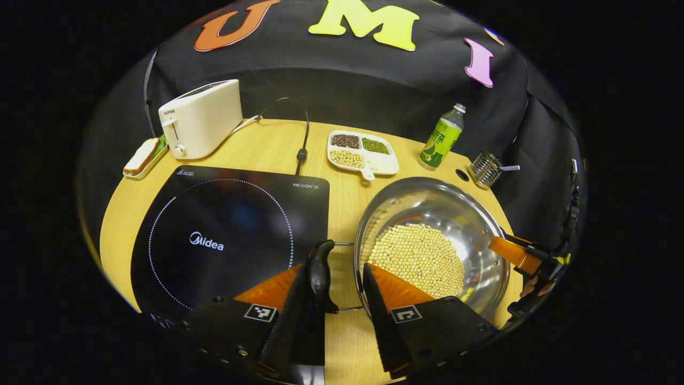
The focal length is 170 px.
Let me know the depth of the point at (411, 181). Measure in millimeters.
210 millimeters.

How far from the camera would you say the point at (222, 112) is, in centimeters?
26.9 centimeters.

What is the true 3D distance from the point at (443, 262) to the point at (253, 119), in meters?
0.588 meters.

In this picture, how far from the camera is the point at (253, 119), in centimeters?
41.3 centimeters.

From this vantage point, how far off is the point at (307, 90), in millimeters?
436 millimeters.

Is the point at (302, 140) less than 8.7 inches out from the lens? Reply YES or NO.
NO.

